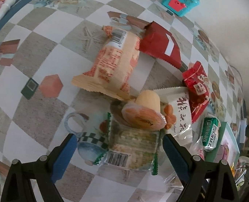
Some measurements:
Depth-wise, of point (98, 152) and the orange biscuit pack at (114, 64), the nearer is the orange biscuit pack at (114, 64).
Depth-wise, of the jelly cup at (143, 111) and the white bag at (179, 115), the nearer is the jelly cup.
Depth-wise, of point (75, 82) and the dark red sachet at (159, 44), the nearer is point (75, 82).
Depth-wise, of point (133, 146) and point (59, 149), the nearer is point (59, 149).
